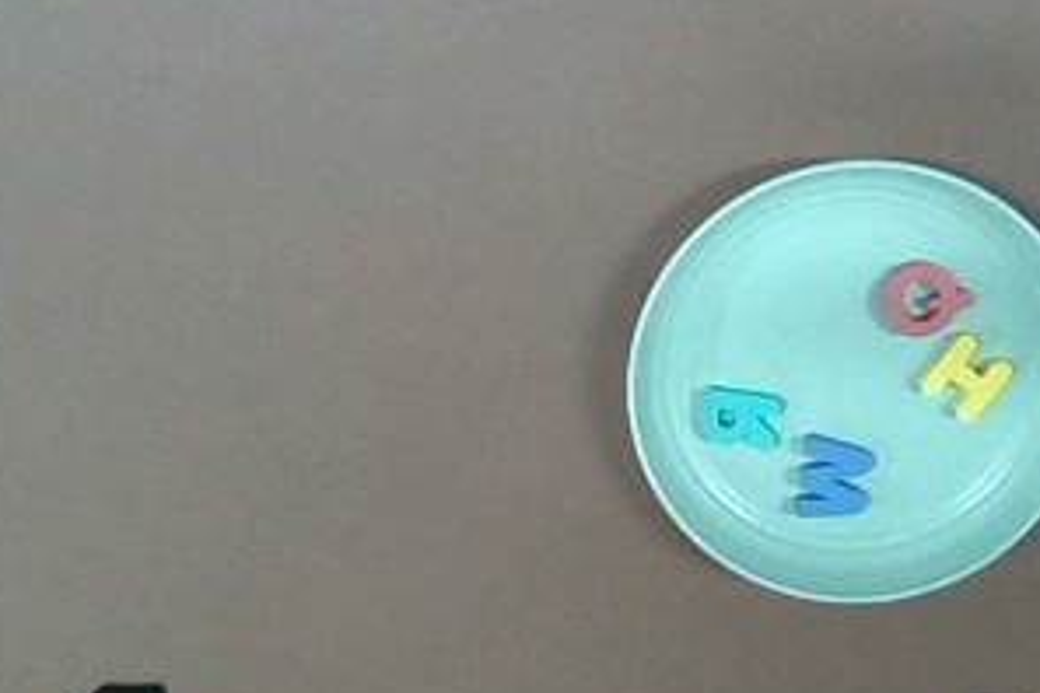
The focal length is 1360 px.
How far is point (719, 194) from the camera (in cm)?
58.9
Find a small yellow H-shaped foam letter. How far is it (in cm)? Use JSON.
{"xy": [954, 369], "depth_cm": 59.5}
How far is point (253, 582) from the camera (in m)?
0.628
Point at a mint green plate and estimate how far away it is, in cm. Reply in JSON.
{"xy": [800, 432], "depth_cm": 60.9}
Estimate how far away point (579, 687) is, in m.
0.640
